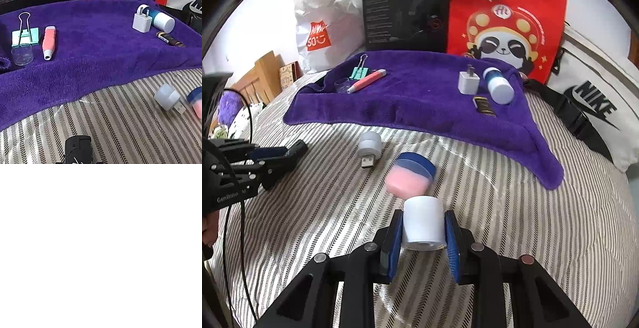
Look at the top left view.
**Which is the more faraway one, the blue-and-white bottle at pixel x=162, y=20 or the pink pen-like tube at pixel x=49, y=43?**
The blue-and-white bottle is farther.

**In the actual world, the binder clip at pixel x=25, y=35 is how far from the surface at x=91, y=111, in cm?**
About 15.9 centimetres, straight-line.

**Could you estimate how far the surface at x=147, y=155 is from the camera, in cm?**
It's 12.8 centimetres away.

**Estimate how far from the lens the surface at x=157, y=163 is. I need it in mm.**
Its depth is about 123 millimetres.

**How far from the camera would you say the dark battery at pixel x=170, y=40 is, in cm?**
Approximately 26.7 centimetres.

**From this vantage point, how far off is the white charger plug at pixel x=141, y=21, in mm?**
Around 280 millimetres.

